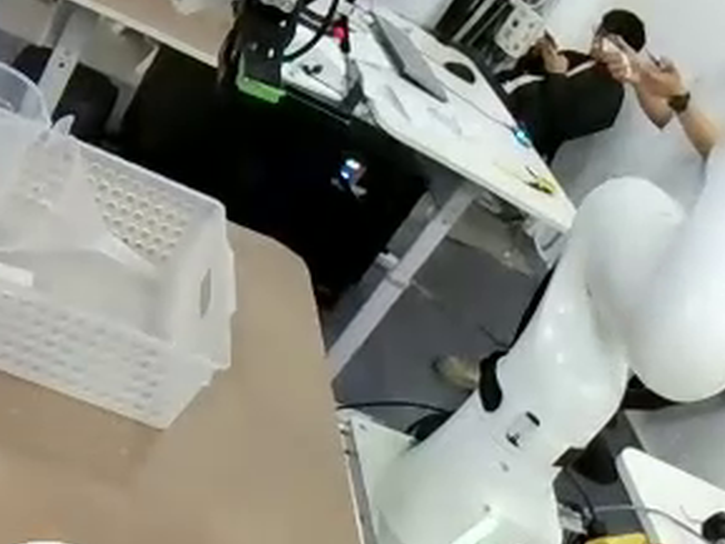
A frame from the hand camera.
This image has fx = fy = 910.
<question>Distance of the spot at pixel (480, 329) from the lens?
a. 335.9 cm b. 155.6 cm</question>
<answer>a</answer>
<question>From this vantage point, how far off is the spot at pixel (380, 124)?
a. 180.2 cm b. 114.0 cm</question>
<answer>a</answer>
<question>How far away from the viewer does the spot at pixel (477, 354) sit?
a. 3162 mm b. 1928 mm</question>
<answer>a</answer>
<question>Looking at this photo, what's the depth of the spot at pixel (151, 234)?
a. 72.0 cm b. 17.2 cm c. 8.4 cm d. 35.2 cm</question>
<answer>a</answer>
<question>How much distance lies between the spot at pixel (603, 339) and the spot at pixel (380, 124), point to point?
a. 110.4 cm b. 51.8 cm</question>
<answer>a</answer>
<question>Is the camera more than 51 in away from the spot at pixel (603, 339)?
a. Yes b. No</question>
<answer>b</answer>
